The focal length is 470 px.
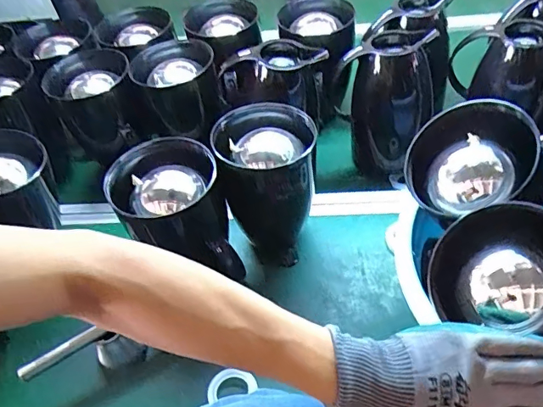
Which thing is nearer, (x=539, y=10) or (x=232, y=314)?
(x=232, y=314)

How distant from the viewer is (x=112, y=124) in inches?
30.92

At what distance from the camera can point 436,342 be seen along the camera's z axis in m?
0.362

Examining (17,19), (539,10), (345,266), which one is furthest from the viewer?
(17,19)

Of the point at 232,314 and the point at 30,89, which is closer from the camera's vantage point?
the point at 232,314

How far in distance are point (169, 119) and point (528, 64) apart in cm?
55.7

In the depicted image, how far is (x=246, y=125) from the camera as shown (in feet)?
2.098

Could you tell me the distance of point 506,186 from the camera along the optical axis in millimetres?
467

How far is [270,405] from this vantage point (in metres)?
0.420

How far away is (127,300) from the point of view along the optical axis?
0.325 metres

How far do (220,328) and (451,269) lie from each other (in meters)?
0.225

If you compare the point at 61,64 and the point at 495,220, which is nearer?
the point at 495,220

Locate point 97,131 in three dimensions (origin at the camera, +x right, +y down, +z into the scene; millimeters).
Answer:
(-285, -119, 804)

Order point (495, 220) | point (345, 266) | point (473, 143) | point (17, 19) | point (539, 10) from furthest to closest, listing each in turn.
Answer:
point (17, 19) > point (539, 10) > point (345, 266) > point (473, 143) > point (495, 220)

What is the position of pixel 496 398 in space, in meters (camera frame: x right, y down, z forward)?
(0.171, 0.148, 0.344)

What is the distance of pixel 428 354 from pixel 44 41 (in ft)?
2.737

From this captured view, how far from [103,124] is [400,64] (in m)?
0.474

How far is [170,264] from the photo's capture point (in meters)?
0.350

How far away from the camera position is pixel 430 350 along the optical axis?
1.180 ft

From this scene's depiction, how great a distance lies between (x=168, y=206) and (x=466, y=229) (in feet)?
1.130

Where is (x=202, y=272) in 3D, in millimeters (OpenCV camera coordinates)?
(-52, 52, 358)

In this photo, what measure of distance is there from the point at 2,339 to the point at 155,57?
472mm

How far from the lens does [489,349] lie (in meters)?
0.344
